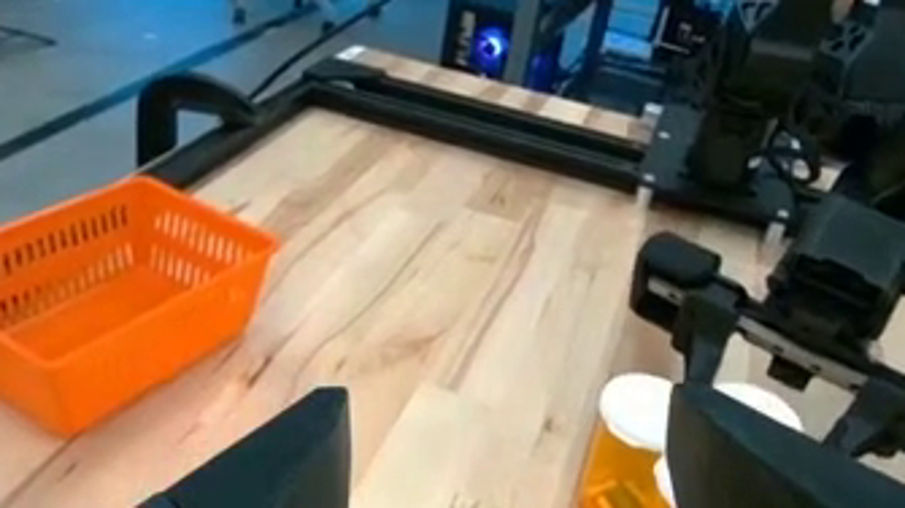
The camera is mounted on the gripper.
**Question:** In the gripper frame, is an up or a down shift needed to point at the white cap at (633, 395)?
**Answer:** down

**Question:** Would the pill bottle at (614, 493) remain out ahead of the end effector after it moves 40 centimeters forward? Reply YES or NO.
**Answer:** NO

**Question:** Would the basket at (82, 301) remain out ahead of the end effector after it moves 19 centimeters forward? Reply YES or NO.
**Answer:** YES

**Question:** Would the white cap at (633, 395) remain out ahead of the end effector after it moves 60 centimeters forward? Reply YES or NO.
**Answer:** NO

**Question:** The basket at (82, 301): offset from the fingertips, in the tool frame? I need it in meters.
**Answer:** 0.211 meters to the left, 0.126 meters down, 0.356 meters forward

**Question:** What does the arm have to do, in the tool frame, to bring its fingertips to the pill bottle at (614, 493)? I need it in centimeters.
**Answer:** 6.8 centimeters to the right, 17.1 centimeters down, 23.9 centimeters forward

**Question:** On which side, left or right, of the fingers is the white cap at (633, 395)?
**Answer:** right

